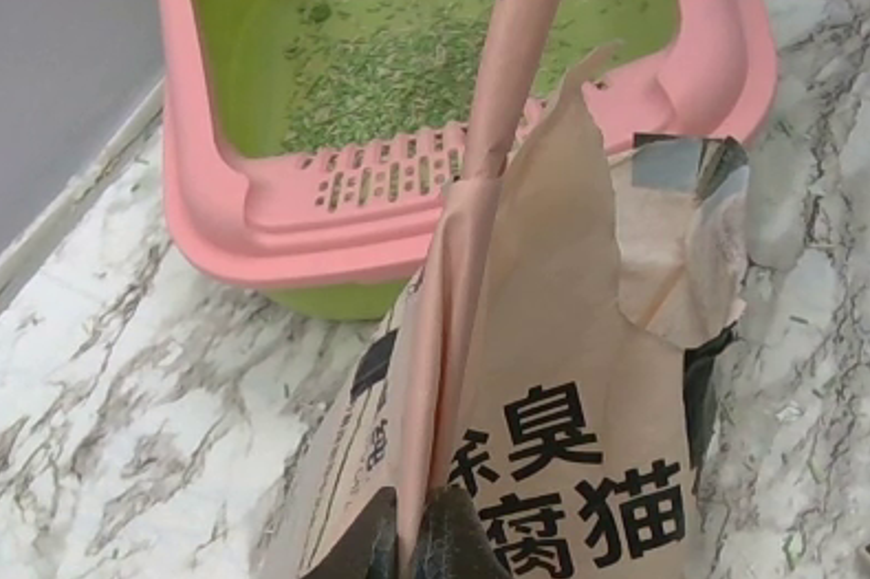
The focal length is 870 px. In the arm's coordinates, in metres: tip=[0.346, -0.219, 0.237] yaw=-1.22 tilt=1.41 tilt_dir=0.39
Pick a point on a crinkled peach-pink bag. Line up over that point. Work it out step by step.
Crinkled peach-pink bag: at (573, 456)
Going straight down, the gripper lands at: (417, 508)
Error right in the image ≈ 0.023 m
Error up in the image ≈ 0.035 m
Image right, in the arm's axes = (cos(yaw), sin(yaw)) = (cos(-1.22), sin(-1.22)) = (0.344, -0.939)
Image up, in the arm's axes = (-sin(yaw), cos(yaw)) = (0.939, 0.344)
Move = error right × image right + error up × image up = 0.023 × (0.344, -0.939) + 0.035 × (0.939, 0.344) = (0.041, -0.010) m
New position = tip + move = (0.346, -0.219) + (0.041, -0.010) = (0.387, -0.229) m
Distance to move = √(0.041² + (-0.010)²) = 0.042 m
Lined up before moving (within 0.02 m)? 0.042 ≥ 0.02, so no
